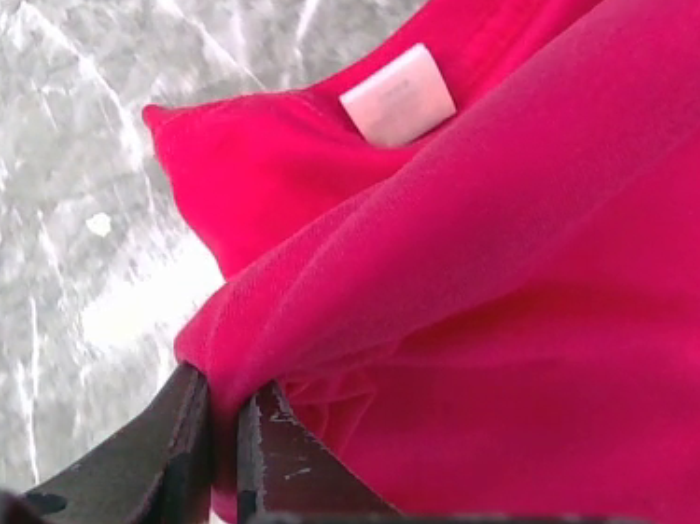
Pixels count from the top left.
Which would the camera see as farther away: the surface at (630, 28) or the surface at (331, 455)? -> The surface at (630, 28).
From the camera, how far is the surface at (661, 498)? [centimeters] -> 20.0 cm.
Measure the straight-line distance from the surface at (331, 455) to the surface at (630, 28). [centimeters] -> 10.4 cm.
